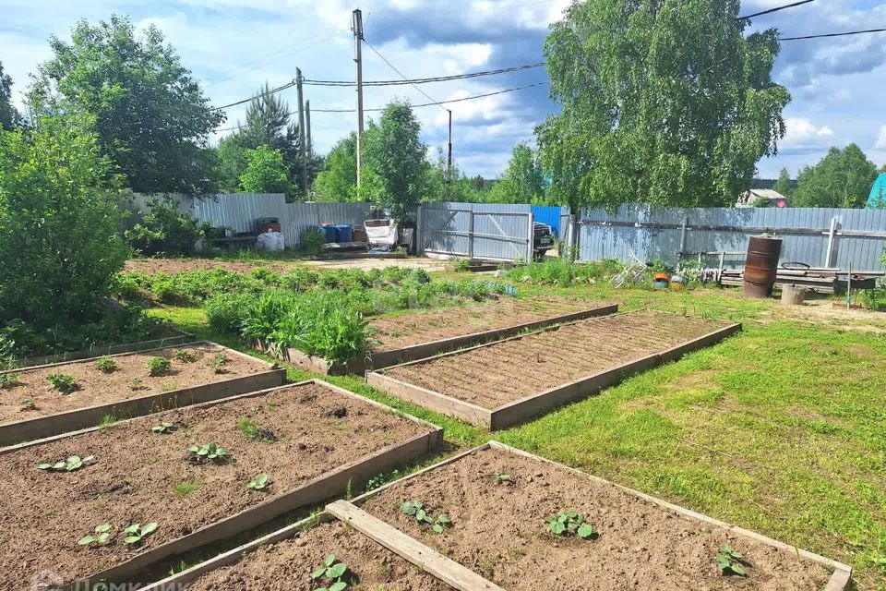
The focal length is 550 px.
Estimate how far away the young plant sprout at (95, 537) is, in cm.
290.2
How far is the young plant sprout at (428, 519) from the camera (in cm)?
323.8
